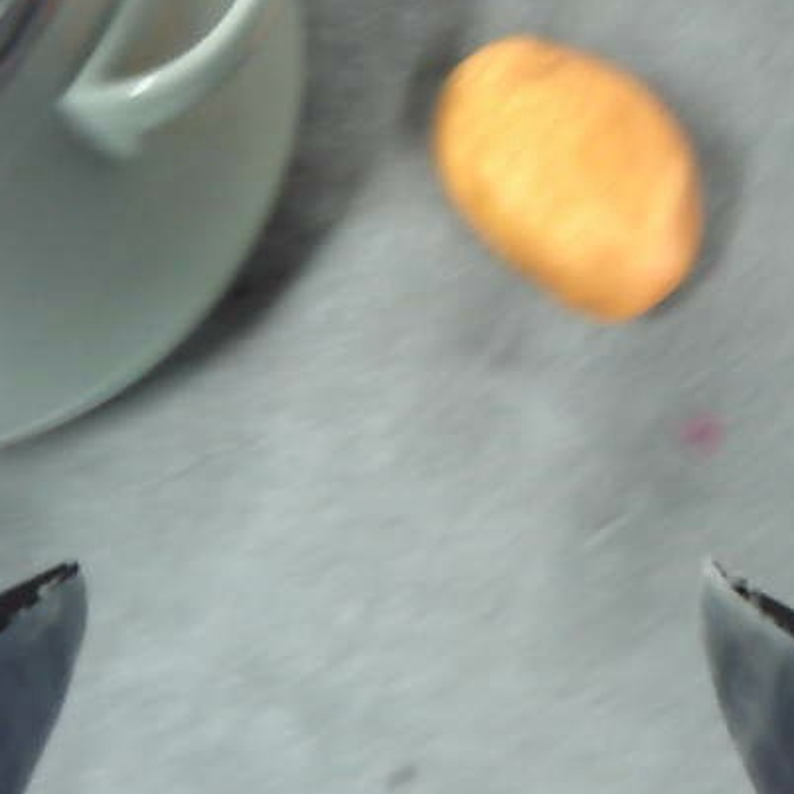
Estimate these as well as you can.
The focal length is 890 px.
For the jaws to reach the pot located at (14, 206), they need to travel 8.9 cm to the left, 4.4 cm up and 9.0 cm forward.
